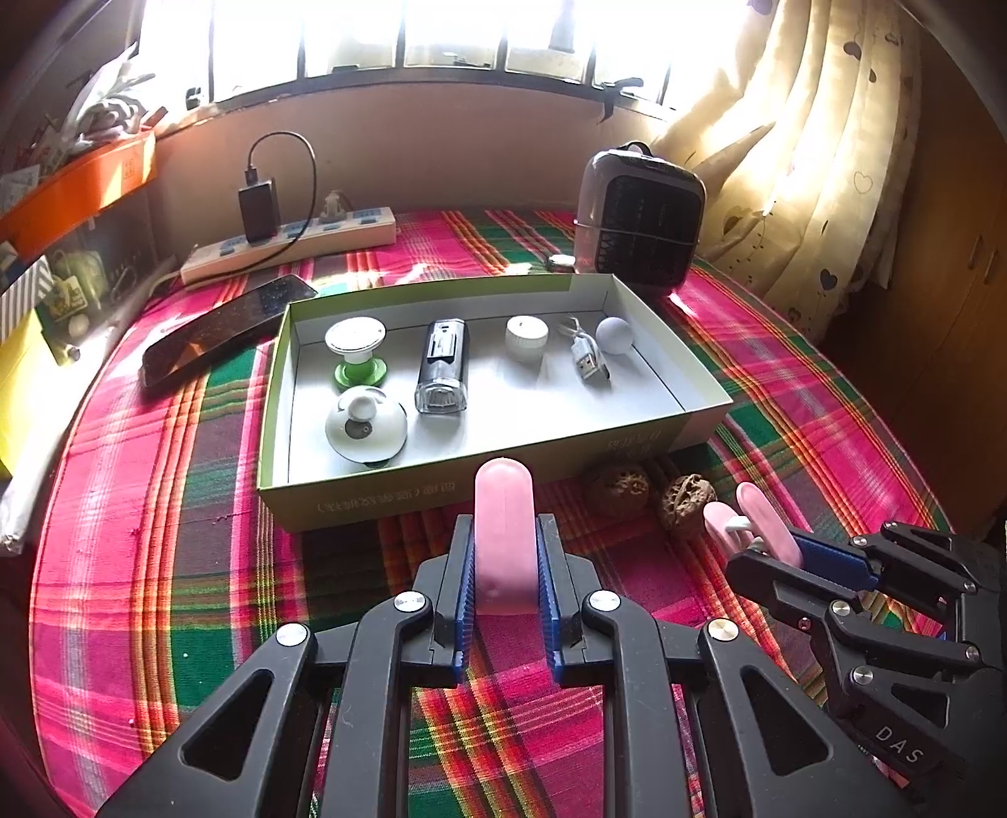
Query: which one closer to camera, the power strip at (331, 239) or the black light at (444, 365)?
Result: the black light
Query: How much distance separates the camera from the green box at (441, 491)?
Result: about 161 mm
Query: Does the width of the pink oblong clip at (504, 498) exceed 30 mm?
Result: no
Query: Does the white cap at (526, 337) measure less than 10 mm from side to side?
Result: no
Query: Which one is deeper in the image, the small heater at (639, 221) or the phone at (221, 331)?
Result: the small heater
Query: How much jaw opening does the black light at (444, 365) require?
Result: about 24 mm
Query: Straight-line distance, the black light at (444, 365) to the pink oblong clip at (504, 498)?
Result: about 111 mm
